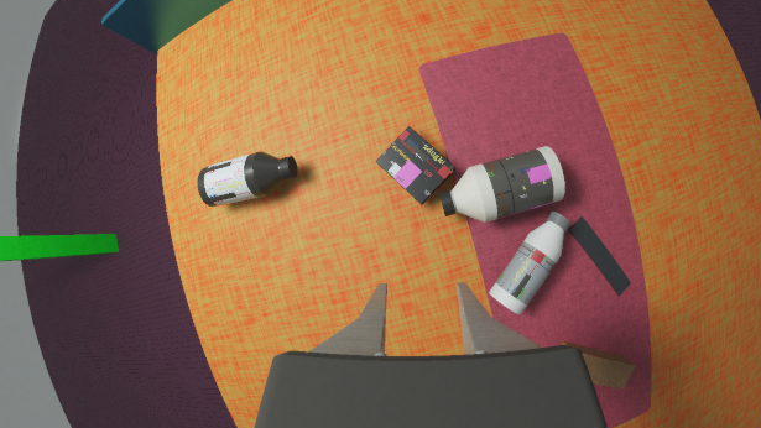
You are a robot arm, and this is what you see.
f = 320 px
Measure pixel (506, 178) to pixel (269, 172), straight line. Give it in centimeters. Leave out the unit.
29.7

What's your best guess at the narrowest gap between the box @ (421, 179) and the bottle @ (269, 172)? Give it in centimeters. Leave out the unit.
11.2

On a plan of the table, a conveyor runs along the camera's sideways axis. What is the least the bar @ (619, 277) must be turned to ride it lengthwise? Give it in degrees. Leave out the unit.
48

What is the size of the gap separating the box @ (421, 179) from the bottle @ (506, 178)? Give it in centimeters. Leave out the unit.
0.9

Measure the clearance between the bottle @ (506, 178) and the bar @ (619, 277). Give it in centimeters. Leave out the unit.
5.0

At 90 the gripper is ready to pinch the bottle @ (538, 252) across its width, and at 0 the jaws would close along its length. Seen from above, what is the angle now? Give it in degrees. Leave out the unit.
56

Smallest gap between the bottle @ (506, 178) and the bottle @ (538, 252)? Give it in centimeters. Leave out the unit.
1.1

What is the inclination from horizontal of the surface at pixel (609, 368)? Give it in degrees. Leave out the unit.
1

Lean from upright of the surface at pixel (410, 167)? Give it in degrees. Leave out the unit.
90

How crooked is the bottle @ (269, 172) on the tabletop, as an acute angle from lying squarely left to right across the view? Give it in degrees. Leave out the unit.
8

